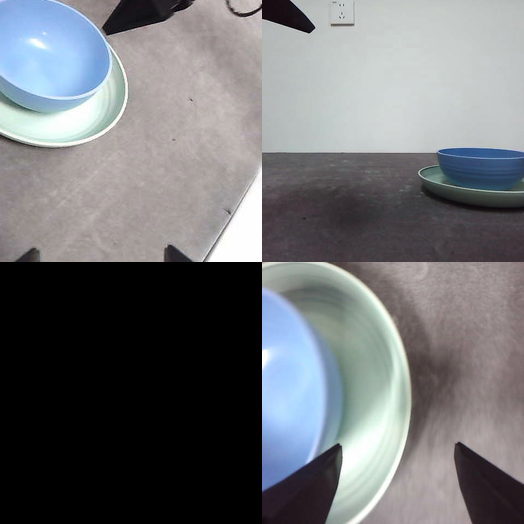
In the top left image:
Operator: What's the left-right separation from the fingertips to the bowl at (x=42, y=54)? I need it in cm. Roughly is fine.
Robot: 7 cm to the left, approximately.
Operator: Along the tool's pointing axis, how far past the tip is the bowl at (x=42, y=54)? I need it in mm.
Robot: Approx. 339 mm.
